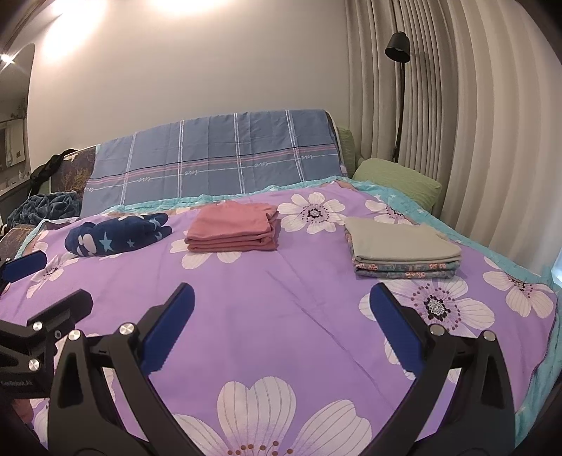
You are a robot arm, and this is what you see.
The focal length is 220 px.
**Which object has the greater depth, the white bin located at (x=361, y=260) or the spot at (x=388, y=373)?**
Not visible

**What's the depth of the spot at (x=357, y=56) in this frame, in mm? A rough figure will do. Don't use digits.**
One thousand one hundred sixty millimetres

